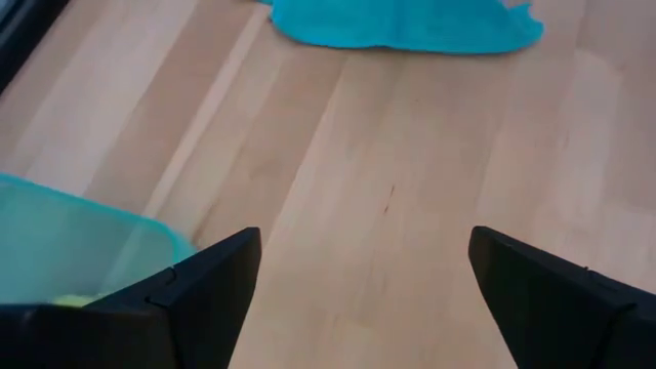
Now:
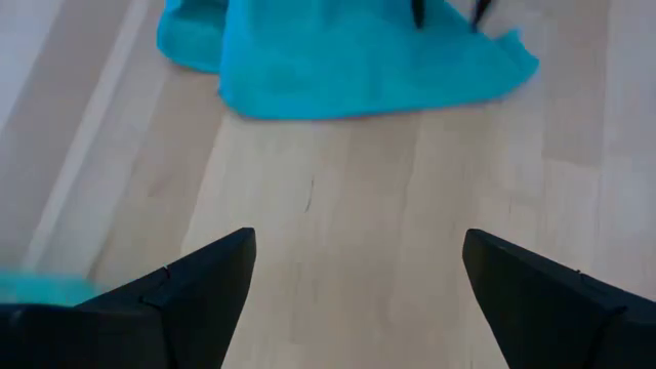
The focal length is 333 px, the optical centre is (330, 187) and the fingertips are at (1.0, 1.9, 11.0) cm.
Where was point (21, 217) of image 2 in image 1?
[145, 174]
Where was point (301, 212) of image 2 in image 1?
[381, 211]
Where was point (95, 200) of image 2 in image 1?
[207, 171]
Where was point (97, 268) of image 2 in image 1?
[203, 230]
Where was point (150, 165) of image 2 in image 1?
[255, 150]
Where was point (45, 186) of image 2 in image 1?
[167, 151]
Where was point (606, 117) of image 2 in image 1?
out of view
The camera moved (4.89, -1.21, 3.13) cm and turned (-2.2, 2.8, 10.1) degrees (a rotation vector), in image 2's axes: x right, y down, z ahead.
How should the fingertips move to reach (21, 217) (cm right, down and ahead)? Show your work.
In image 1: (145, 174)
Lens distortion: small
Corrected for the turn = (145, 174) rotated by (2.2, -2.8, -10.1) degrees = (123, 196)
Disparity in x = 123 - 21 = 102 px
Pixels from centre = 123 - 330 = -207 px
Depth = (focal length * move right - pixels from centre * move ahead) / disparity = (333 * 4.89 - (-207) * 3.13) / 102 = (1628.37 - (-647.91)) / 102 = 2276.28 / 102 = 22.3 cm
Right of the camera: about -21.0 cm
Down from the camera: about 2.0 cm
Offset = (right, down, depth) - fingertips = (-21.0, 2.0, 22.3) - (1.0, 1.9, 11.0) = (-22.0, 0.1, 11.3) cm
Between the fingers? no
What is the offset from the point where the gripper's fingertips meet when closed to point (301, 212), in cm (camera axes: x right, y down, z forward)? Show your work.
In image 1: (381, 211)
Lens distortion: small
Corrected for the turn = (381, 211) rotated by (2.2, -2.8, -10.1) degrees = (367, 190)
Disparity in x = 367 - 301 = 66 px
Pixels from centre = 367 - 330 = 37 px
Depth = (focal length * move right - pixels from centre * move ahead) / disparity = (333 * 4.89 - 37 * 3.13) / 66 = (1628.37 - 115.81) / 66 = 1512.56 / 66 = 22.9 cm
Right of the camera = (x - centre x) * depth / focal length = (301 - 330) * 22.9 / 333 = -2.0 cm
Down from the camera = (y - centre y) * depth / focal length = (212 - 187) * 22.9 / 333 = 1.7 cm
Offset = (right, down, depth) - fingertips = (-2.0, 1.7, 22.9) - (1.0, 1.9, 11.0) = (-3.0, -0.2, 11.9) cm
Between the fingers? no
